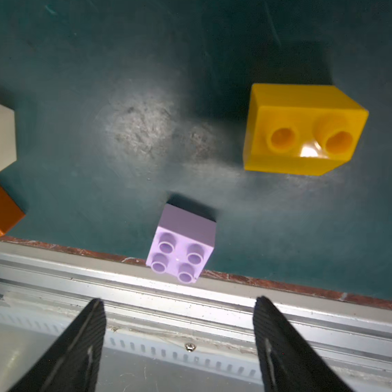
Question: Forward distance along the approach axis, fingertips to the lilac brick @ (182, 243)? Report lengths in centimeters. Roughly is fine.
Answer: 3 centimeters

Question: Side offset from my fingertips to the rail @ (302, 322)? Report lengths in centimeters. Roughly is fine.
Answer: 10 centimeters to the right

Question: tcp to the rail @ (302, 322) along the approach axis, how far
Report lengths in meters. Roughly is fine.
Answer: 0.05 meters

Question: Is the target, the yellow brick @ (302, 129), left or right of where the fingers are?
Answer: right

